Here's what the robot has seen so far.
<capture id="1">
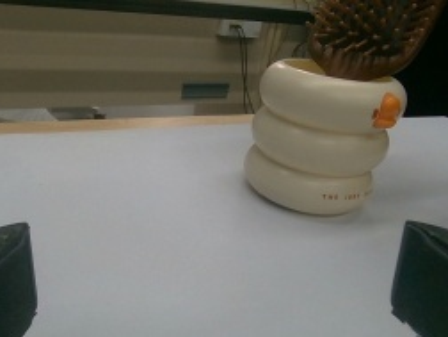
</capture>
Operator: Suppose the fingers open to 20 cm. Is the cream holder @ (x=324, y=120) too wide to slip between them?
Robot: no
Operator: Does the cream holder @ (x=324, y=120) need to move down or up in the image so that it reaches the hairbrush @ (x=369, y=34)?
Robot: up
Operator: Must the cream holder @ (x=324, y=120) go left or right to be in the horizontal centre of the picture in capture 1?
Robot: left
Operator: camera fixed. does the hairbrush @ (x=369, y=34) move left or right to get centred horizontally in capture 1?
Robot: left
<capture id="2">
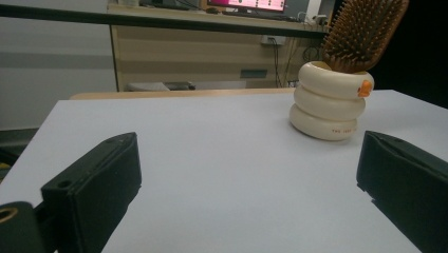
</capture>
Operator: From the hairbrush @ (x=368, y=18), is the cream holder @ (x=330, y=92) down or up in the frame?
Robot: down
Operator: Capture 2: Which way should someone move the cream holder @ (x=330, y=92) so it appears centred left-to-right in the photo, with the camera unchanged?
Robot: left
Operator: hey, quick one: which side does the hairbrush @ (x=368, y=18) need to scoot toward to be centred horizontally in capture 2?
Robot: left
